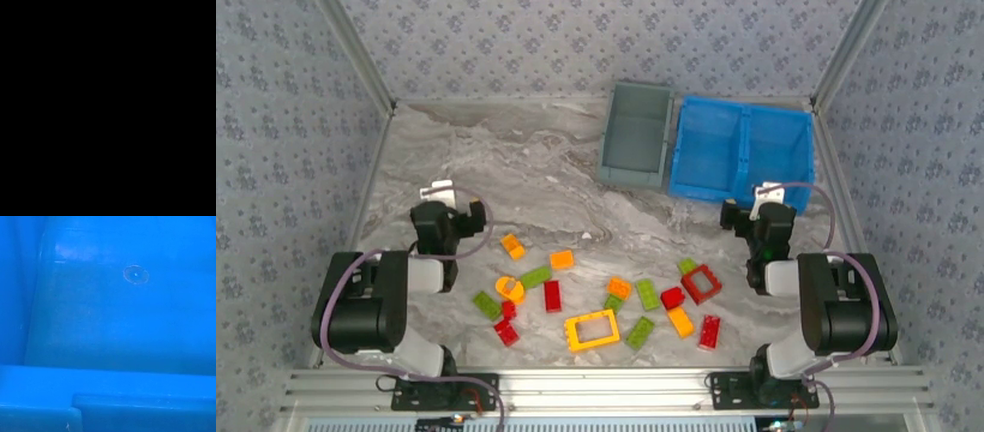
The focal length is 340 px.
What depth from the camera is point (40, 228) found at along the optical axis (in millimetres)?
221

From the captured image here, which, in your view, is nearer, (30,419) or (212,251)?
(30,419)

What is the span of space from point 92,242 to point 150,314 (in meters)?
0.07

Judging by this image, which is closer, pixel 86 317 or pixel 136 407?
pixel 136 407

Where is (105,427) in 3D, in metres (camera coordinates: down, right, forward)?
(0.036, -0.001, 0.121)

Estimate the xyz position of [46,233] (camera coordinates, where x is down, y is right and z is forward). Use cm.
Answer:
(-6.5, -4.5, 23.7)

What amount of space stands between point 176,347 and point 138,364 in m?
0.03

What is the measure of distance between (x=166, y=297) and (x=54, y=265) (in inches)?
2.94

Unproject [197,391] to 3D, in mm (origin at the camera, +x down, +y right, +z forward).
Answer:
(22, 29, 115)

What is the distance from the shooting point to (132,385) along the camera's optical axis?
0.372 ft

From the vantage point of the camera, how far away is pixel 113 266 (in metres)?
0.23

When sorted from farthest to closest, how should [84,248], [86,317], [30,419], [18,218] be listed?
[84,248]
[86,317]
[18,218]
[30,419]

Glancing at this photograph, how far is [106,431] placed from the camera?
0.405ft

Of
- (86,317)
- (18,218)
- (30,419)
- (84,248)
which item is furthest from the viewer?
(84,248)

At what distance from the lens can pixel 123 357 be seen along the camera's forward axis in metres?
0.18

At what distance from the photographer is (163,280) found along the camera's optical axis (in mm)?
222

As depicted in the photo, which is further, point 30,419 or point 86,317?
point 86,317

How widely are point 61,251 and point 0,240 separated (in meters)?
0.12

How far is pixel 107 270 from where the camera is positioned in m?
0.22

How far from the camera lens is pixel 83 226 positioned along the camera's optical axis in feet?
0.81

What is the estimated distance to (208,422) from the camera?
0.12 m

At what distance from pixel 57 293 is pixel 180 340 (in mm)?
77

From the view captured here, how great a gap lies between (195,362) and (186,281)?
6.1 cm
